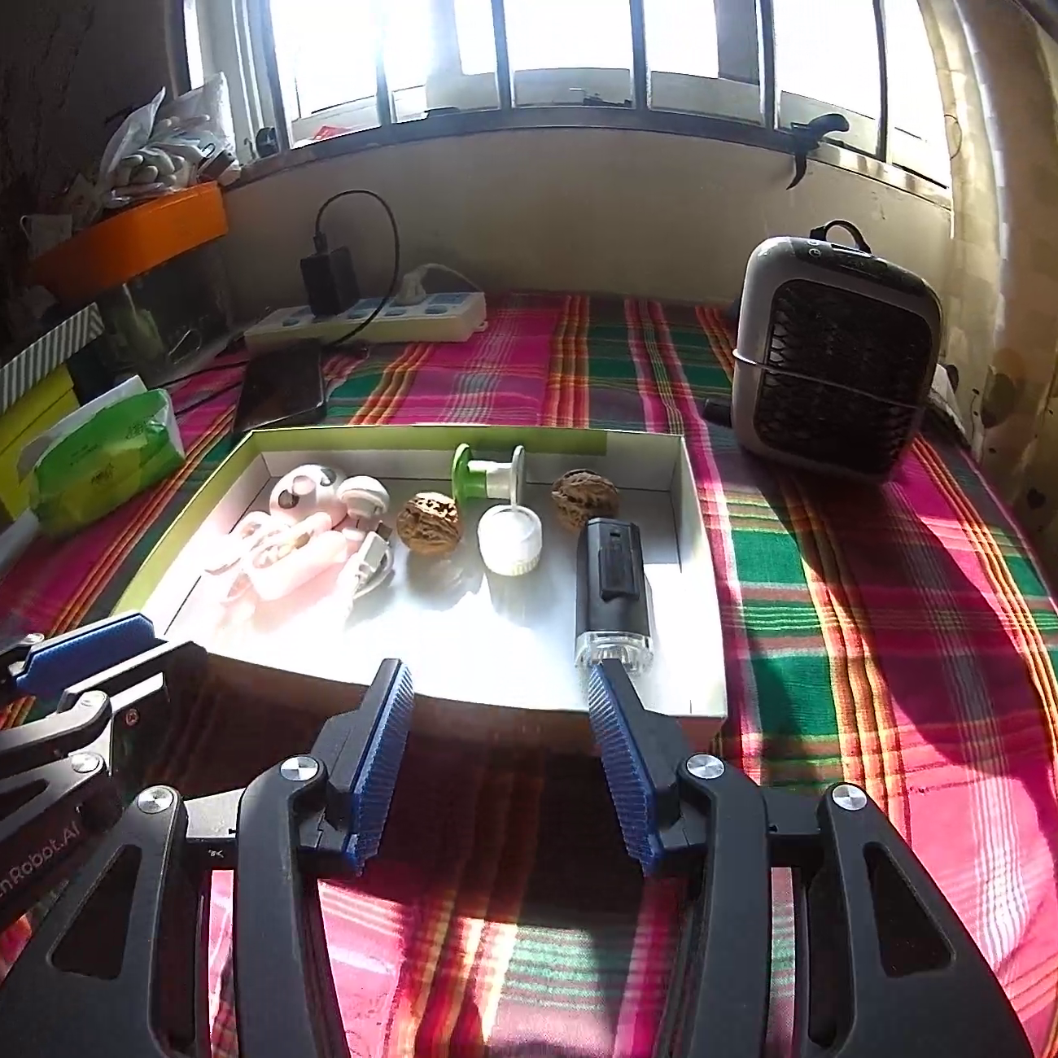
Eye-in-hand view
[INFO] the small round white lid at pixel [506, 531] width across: 1.1 inches.
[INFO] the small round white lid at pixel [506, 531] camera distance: 8.4 inches.
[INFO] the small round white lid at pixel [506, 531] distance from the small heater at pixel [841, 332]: 7.8 inches.
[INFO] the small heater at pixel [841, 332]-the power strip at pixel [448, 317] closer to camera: The small heater.
